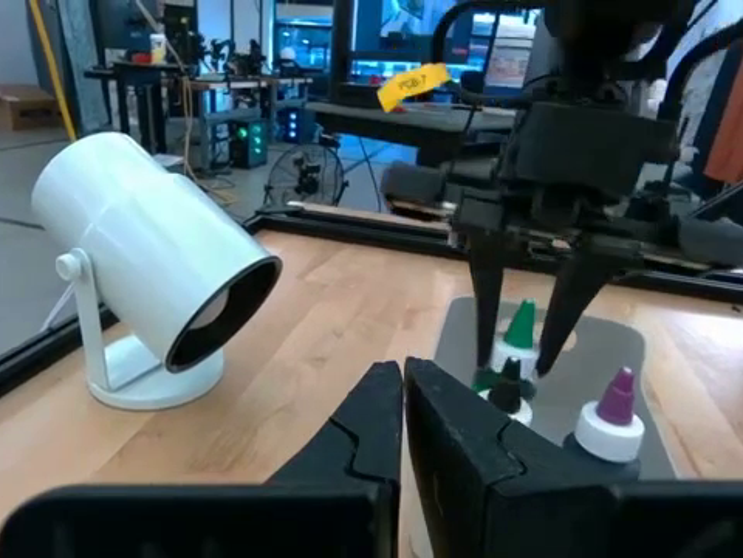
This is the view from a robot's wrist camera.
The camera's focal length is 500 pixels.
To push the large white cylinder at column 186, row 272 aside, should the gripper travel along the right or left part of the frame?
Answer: left
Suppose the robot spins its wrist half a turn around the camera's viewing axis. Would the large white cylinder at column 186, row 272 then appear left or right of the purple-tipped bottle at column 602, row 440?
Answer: right
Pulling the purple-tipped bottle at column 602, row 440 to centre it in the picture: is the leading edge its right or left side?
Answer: left
